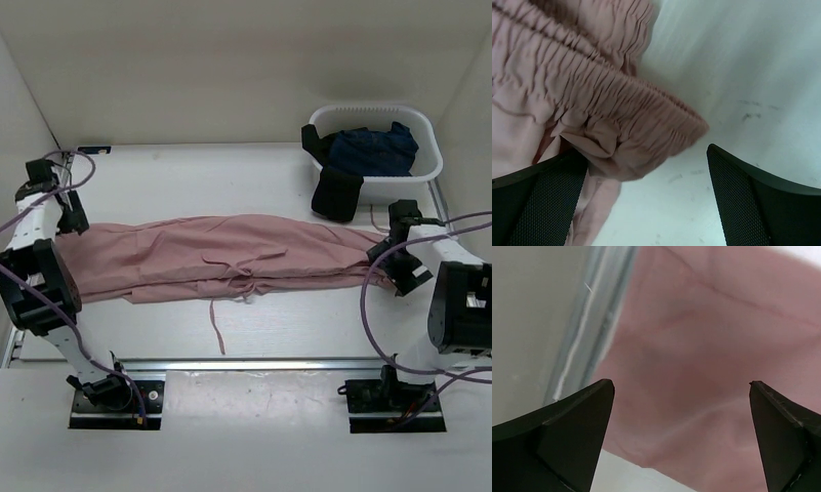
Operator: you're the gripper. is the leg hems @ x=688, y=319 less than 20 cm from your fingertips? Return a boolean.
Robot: True
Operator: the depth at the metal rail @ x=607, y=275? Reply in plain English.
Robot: Its depth is about 23.4 cm.
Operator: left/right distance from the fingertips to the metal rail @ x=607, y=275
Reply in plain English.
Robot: Around 6.7 cm left.
